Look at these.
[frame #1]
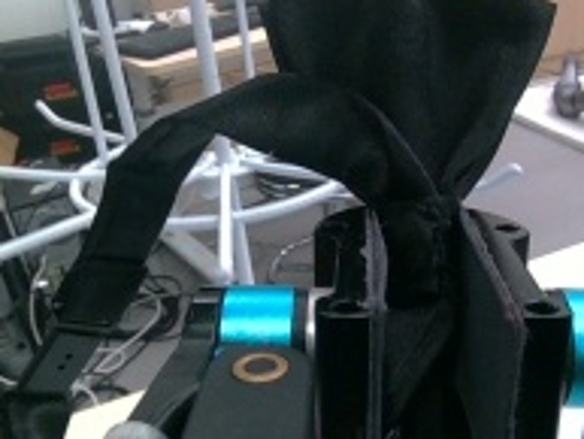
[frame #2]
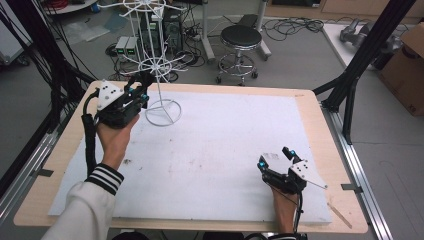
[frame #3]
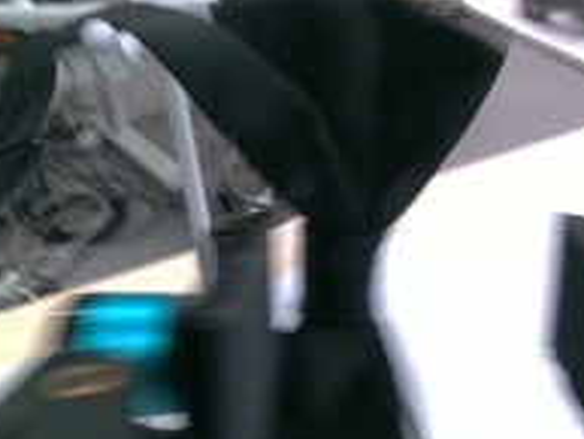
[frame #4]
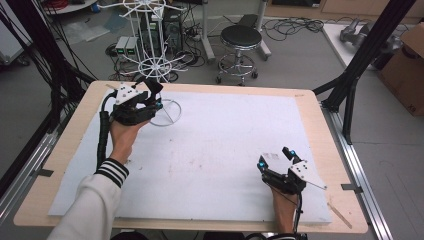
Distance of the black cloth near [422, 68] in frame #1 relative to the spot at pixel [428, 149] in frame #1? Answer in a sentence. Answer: The real-world distance between the spot at pixel [428, 149] in frame #1 and the black cloth near [422, 68] in frame #1 is approximately 11 millimetres.
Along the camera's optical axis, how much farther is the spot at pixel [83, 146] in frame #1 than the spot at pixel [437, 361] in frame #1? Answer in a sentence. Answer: From the viewpoint, the spot at pixel [83, 146] in frame #1 is farther than the spot at pixel [437, 361] in frame #1 by approximately 2674 millimetres.
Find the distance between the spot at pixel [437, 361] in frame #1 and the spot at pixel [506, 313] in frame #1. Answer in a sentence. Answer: The real-world distance between the spot at pixel [437, 361] in frame #1 and the spot at pixel [506, 313] in frame #1 is approximately 14 millimetres.
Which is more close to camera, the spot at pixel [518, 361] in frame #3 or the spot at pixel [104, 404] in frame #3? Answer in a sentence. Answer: Of the spot at pixel [518, 361] in frame #3 and the spot at pixel [104, 404] in frame #3, the camera is closer to the spot at pixel [104, 404] in frame #3.
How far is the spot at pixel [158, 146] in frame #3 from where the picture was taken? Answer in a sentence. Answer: The distance from the camera to the spot at pixel [158, 146] in frame #3 is 1821 millimetres.
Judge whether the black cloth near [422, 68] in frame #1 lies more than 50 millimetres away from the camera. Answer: yes
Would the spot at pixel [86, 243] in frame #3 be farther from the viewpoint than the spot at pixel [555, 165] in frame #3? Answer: yes
